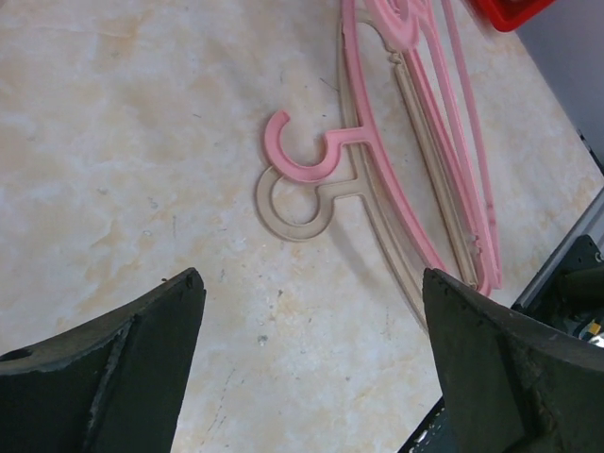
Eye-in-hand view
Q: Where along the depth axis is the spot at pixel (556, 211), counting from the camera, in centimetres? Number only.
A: 55.6
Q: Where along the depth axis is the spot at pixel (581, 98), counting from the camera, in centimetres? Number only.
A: 66.5
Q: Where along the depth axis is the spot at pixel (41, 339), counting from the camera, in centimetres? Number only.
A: 28.4
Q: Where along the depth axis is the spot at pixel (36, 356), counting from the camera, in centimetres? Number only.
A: 7.4
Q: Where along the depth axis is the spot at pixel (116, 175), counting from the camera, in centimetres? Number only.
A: 32.9
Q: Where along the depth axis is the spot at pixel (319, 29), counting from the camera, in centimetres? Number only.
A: 45.1
